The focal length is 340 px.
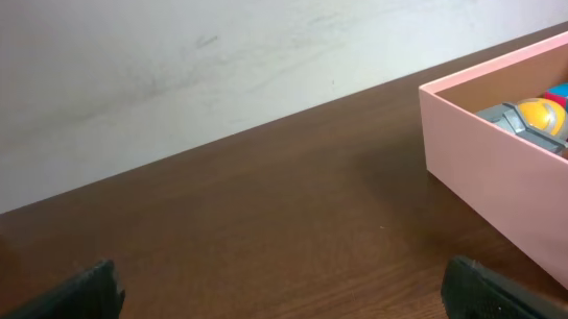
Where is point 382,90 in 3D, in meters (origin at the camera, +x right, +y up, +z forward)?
(0.174, 0.123, 0.597)

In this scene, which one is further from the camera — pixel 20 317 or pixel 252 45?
pixel 252 45

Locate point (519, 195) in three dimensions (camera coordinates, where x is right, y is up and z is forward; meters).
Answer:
(0.169, -0.026, 0.242)

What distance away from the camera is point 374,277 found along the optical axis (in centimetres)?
28.7

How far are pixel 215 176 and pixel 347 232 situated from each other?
25.1cm

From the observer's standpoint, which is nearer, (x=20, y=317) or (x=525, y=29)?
(x=20, y=317)

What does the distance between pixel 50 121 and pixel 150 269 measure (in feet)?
1.221

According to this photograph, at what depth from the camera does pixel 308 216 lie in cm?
37.8

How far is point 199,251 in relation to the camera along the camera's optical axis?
0.385 m

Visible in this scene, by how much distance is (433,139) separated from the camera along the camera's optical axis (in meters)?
0.340

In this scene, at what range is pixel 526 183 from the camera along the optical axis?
0.755ft

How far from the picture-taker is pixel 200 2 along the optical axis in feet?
1.720

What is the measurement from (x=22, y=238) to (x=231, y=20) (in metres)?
0.485

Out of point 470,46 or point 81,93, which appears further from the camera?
point 470,46

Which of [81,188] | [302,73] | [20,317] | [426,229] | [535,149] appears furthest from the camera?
[81,188]

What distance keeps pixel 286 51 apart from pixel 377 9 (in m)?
0.166

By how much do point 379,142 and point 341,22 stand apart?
0.232m

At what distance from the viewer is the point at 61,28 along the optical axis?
20.42 inches

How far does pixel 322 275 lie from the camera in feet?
1.003

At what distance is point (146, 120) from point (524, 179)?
55.8cm

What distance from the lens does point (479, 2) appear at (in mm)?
575

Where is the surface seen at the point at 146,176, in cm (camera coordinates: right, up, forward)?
(-24.1, -3.0, 59.5)

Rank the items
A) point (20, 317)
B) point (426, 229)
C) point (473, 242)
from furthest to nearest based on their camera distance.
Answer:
point (426, 229), point (473, 242), point (20, 317)
